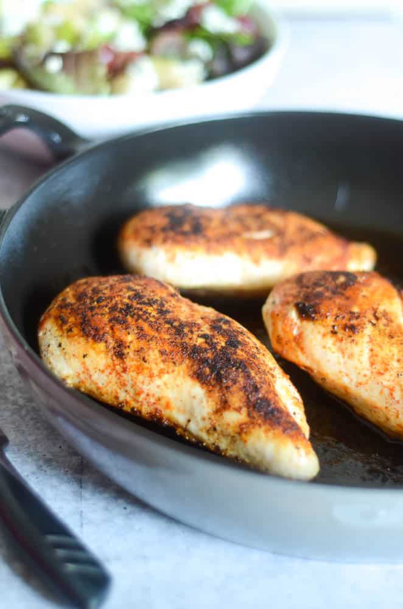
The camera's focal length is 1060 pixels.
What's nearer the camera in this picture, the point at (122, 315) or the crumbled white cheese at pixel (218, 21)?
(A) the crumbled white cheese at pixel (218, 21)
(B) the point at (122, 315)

(B) the point at (122, 315)

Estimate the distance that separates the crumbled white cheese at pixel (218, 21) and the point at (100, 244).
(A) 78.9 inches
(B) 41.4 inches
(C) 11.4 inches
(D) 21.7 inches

(C) 11.4 inches

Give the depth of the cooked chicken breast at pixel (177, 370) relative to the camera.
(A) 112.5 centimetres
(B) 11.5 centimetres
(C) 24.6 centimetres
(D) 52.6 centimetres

(D) 52.6 centimetres

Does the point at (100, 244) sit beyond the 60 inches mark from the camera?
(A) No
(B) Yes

(A) No

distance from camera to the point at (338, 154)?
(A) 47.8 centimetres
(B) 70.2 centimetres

(B) 70.2 centimetres

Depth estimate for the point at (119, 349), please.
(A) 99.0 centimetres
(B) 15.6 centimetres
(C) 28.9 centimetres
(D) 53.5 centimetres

(D) 53.5 centimetres

